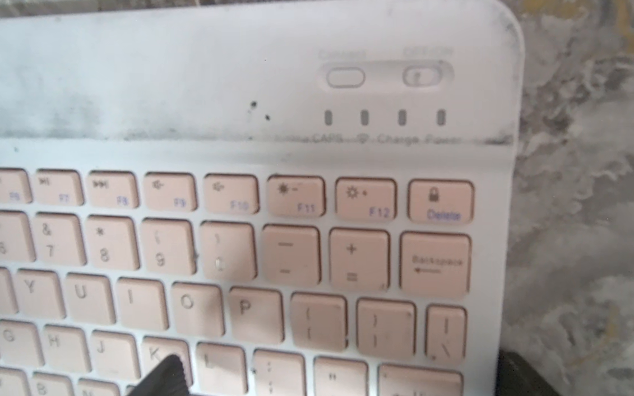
What's the distance from my viewpoint to the point at (455, 220)?
A. 9 cm
B. 6 cm
Answer: A
How far into the scene is the point at (533, 316), counting from the camera?
A. 15 cm
B. 9 cm
Answer: B
Give me the depth of the point at (328, 47).
A. 8 cm
B. 16 cm
C. 34 cm
Answer: A
Is the point at (525, 334) more than 3.7 cm from where the picture was taken?
A. Yes
B. No
Answer: A
